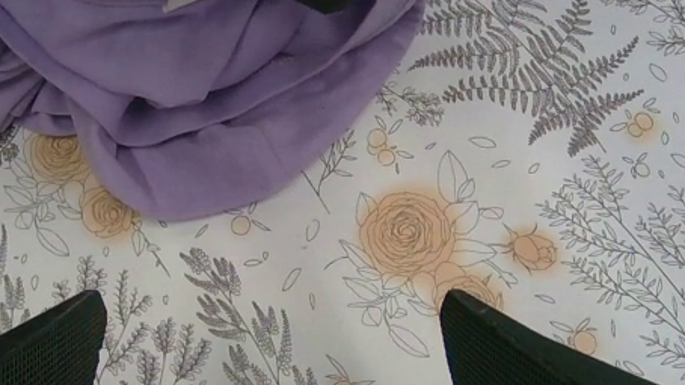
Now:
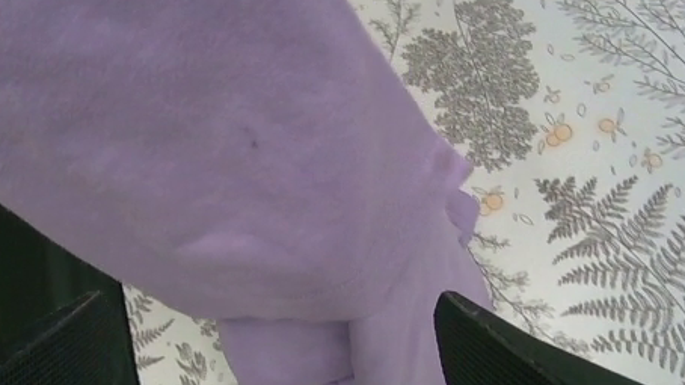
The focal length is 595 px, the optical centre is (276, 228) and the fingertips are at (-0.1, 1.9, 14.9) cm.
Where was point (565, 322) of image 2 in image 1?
[412, 76]
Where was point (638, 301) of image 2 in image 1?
[484, 46]
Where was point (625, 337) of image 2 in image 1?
[475, 84]
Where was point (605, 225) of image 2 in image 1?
out of view
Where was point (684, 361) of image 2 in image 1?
[534, 100]
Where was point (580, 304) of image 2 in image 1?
[426, 56]
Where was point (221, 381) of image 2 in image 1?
out of view
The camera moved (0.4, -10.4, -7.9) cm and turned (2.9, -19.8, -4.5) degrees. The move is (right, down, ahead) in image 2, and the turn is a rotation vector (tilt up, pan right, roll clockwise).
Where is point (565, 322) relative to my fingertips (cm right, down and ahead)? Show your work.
Same point in image 1: (412, 76)
Lens distortion: small
Corrected for the turn = (412, 76) rotated by (-2.9, 19.8, 4.5) degrees = (667, 108)
Shift in y = 108 - 322 = -214 px
Pixels from centre = 108 - 228 = -120 px
Depth = (focal length * move down - pixels from centre * move ahead) / shift = (595 * (-10.4) - (-120) * (-7.9)) / (-214) = (-6188 - 948) / (-214) = -7136 / (-214) = 33.3 cm
Right of the camera = (x - centre x) * depth / focal length = (565 - 276) * 33.3 / 595 = 16.2 cm
Down from the camera = (y - centre y) * depth / focal length = (322 - 228) * 33.3 / 595 = 5.3 cm
Offset = (right, down, depth) - fingertips = (16.2, 5.3, 33.3) - (-0.1, 1.9, 14.9) = (16.3, 3.4, 18.4) cm
Between the fingers? no
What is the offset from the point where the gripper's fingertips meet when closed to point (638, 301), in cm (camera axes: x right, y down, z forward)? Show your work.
Same point in image 1: (484, 46)
Lens distortion: small
Corrected for the turn = (484, 46) rotated by (-2.9, 19.8, 4.5) degrees = (770, 72)
Shift in y = 72 - 301 = -229 px
Pixels from centre = 72 - 228 = -156 px
Depth = (focal length * move down - pixels from centre * move ahead) / shift = (595 * (-10.4) - (-156) * (-7.9)) / (-229) = (-6188 - 1232.4) / (-229) = -7420.4 / (-229) = 32.4 cm
Right of the camera: about 20.0 cm
Down from the camera: about 4.0 cm
Offset = (right, down, depth) - fingertips = (20.0, 4.0, 32.4) - (-0.1, 1.9, 14.9) = (20.1, 2.1, 17.5) cm
Between the fingers? no
